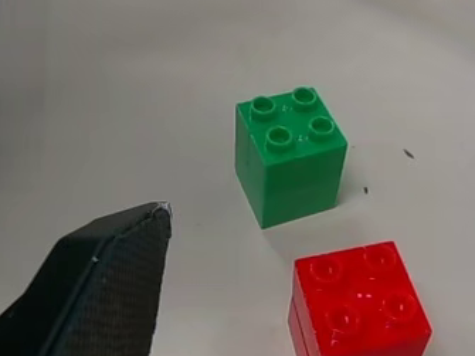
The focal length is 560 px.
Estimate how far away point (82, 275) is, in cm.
6.9
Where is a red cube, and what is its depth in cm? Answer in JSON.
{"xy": [360, 328], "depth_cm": 14.2}
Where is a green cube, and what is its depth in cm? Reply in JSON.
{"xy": [291, 145], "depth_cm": 18.0}
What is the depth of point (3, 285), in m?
0.18
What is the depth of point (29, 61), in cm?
24.7
